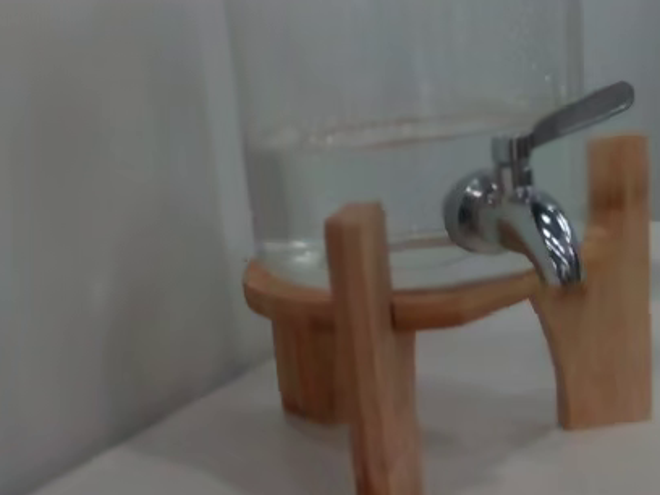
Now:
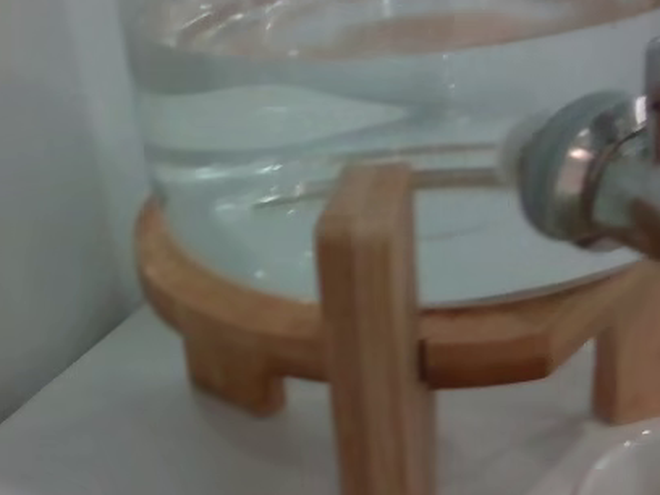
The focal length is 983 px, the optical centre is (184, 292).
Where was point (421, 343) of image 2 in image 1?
[391, 305]
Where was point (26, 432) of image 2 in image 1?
[166, 430]
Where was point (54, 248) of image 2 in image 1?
[193, 315]
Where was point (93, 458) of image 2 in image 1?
[210, 443]
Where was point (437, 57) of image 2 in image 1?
[399, 151]
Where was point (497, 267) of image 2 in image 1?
[440, 269]
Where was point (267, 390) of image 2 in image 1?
[332, 404]
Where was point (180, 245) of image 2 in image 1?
[267, 270]
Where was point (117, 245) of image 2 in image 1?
[237, 322]
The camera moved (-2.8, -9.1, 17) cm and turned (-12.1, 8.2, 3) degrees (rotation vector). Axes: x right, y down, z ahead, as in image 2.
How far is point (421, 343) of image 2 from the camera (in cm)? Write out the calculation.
In image 1: (391, 305)
Lens distortion: small
With the camera's turn undone = (391, 305) rotated by (12.1, -8.2, -3) degrees = (245, 89)
Shift in y = 89 - 343 = -254 px
Pixels from centre = 89 - 292 = -203 px
Depth = (focal length * move down - pixels from centre * move ahead) / shift = (983 * (-9.1) - (-203) * 17) / (-254) = (-8945.3 - (-3451)) / (-254) = -5494.3 / (-254) = 21.6 cm
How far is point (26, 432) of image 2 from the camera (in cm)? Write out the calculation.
In image 1: (166, 430)
Lens distortion: small
With the camera's turn undone = (166, 430) rotated by (12.1, -8.2, -3) degrees = (26, 226)
Shift in y = 226 - 432 = -206 px
Pixels from centre = 226 - 292 = -66 px
Depth = (focal length * move down - pixels from centre * move ahead) / shift = (983 * (-9.1) - (-66) * 17) / (-206) = (-8945.3 - (-1122)) / (-206) = -7823.3 / (-206) = 38.0 cm
